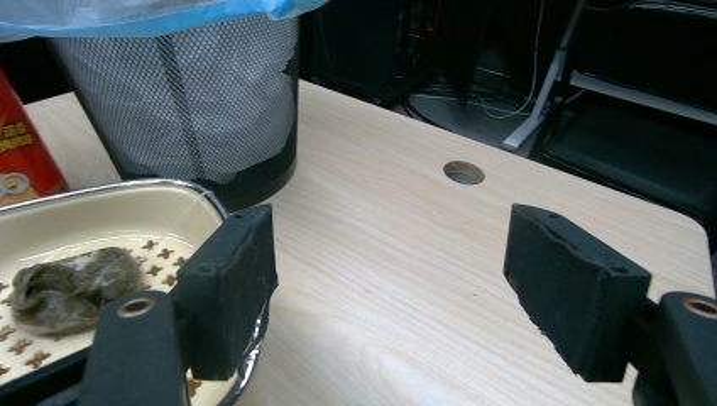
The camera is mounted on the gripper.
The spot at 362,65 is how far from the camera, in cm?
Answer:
190 centimeters
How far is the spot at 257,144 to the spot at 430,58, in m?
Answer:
2.08 meters
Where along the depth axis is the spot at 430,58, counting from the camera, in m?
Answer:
2.19 meters
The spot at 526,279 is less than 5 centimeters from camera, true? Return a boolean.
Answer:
False
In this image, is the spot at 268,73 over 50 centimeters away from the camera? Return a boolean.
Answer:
False
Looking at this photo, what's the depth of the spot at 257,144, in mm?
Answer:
346 millimeters
